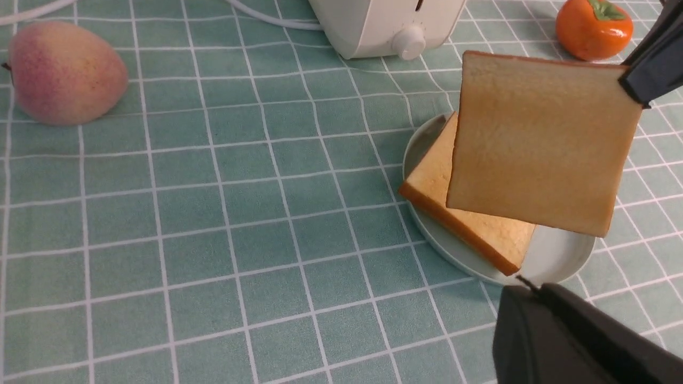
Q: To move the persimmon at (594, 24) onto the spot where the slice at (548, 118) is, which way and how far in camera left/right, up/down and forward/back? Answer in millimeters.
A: left by 148, down by 143, back by 231
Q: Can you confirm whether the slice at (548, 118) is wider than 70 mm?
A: yes
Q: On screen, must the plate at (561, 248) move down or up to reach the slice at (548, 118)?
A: up
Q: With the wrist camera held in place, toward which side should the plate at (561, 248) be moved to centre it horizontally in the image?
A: left
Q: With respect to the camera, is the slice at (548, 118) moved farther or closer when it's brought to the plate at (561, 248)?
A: farther
